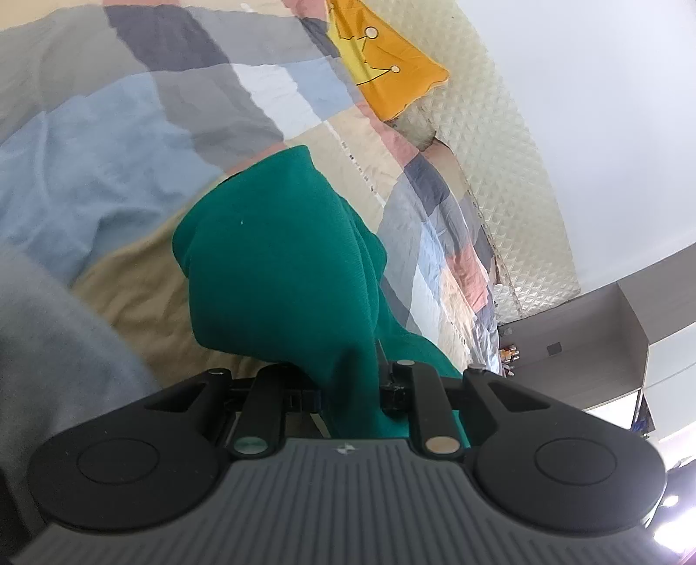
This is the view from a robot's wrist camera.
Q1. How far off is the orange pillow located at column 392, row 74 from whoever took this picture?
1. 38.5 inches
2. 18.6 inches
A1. 1

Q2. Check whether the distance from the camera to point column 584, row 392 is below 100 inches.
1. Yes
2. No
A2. 1

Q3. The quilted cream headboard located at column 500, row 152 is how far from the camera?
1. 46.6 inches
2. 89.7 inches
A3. 1

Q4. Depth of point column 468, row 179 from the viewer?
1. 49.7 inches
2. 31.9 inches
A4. 1

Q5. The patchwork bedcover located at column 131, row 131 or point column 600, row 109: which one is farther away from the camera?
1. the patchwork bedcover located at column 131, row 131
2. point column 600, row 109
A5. 2

